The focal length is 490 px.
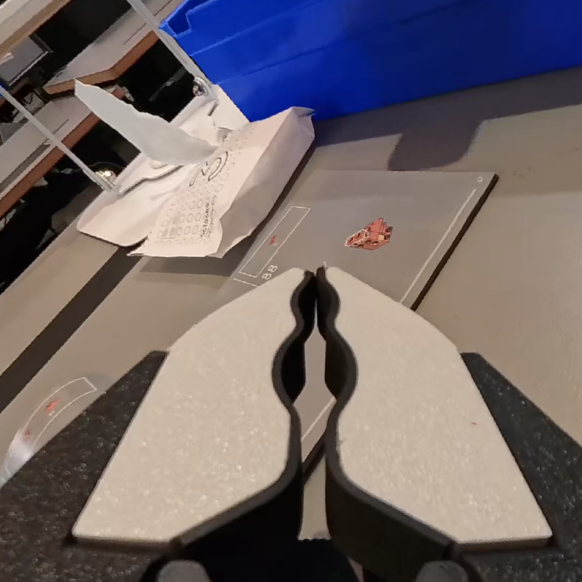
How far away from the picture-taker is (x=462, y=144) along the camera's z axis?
0.861ft

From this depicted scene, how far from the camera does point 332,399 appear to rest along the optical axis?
195mm

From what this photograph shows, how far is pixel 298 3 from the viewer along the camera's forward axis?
29.0 cm

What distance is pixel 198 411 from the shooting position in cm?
8.2

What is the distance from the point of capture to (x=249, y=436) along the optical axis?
0.251ft

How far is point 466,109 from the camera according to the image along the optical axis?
0.922ft

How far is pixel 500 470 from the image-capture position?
0.069 metres

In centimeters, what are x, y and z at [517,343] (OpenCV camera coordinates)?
(8.3, 1.9, 17.2)

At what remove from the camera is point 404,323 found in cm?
10.2

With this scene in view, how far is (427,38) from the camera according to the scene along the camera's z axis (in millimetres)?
275
